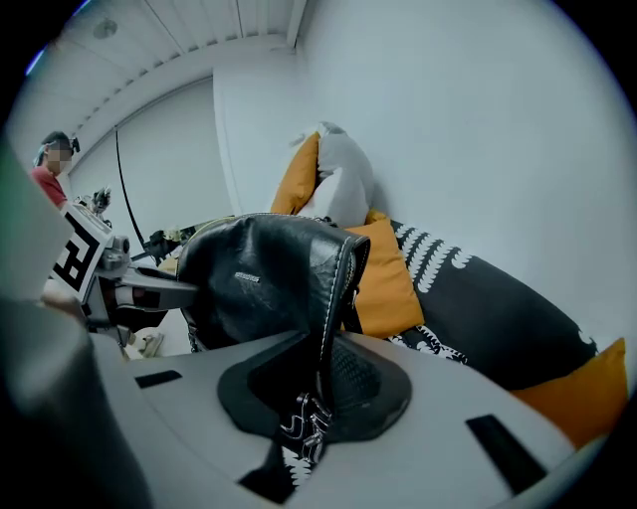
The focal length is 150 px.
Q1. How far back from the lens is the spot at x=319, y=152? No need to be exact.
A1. I'd say 50 cm.

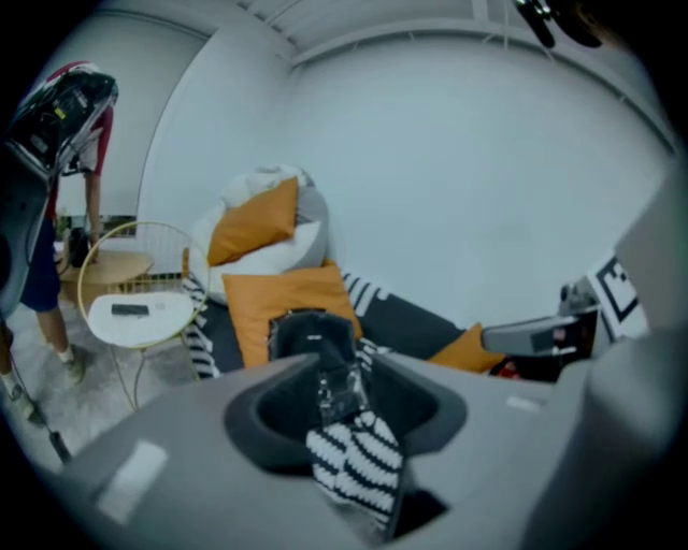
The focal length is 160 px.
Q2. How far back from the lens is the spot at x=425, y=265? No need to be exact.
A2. I'd say 72 cm.

